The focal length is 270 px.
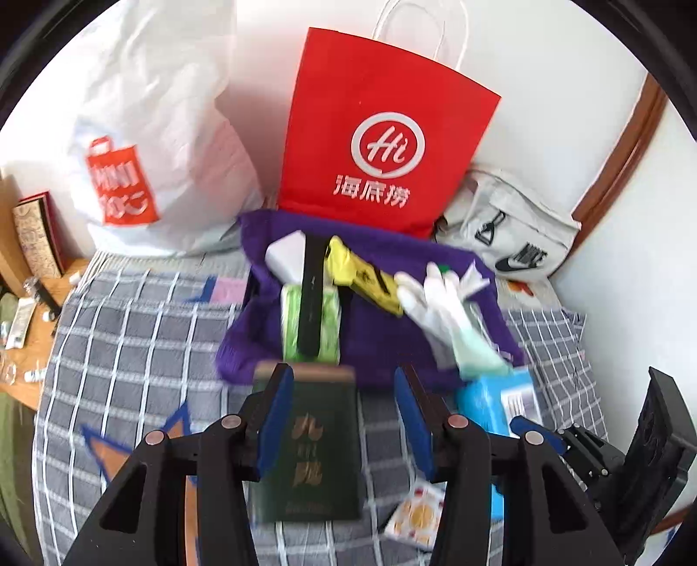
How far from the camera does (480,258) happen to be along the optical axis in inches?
15.36

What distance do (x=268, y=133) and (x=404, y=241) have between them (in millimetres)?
257

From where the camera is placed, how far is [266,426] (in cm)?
7.7

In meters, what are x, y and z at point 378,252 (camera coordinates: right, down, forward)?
(0.048, -0.070, 0.364)

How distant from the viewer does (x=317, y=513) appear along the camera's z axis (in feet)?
0.44

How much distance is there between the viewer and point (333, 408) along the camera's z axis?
0.598 ft

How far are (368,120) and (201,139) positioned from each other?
168mm

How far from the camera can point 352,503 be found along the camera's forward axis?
0.471ft

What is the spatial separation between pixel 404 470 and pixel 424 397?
185 mm

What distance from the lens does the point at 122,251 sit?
252mm

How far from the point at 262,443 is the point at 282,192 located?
30.6 cm

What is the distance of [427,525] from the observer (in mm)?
181

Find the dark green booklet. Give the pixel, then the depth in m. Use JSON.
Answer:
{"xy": [307, 462], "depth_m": 0.154}

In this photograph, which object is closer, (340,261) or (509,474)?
(509,474)

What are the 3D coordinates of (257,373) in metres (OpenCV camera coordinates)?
(-0.064, 0.052, 0.186)

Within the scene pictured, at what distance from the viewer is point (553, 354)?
1.233 feet

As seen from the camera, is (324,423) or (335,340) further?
(335,340)

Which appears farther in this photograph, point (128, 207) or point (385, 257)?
point (385, 257)
